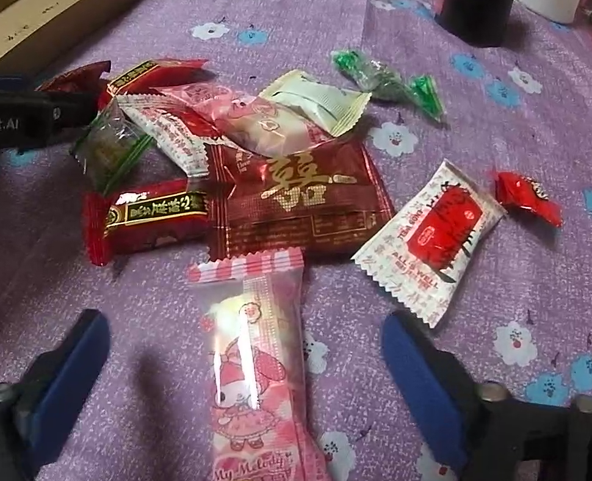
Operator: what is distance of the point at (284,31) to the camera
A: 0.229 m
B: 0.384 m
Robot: A: 0.229 m
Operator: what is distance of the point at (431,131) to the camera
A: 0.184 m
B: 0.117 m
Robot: A: 0.184 m
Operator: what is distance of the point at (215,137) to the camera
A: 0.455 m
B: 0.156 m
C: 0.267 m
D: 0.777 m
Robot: B: 0.156 m
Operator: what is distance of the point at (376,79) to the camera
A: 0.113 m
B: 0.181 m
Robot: B: 0.181 m
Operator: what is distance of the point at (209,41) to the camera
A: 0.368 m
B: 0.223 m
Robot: B: 0.223 m
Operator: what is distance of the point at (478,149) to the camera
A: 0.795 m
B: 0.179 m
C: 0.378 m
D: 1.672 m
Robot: B: 0.179 m
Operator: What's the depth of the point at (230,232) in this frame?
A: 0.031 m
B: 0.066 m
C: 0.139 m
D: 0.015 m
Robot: C: 0.139 m
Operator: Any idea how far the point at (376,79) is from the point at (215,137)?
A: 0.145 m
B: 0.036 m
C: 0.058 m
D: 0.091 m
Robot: D: 0.091 m
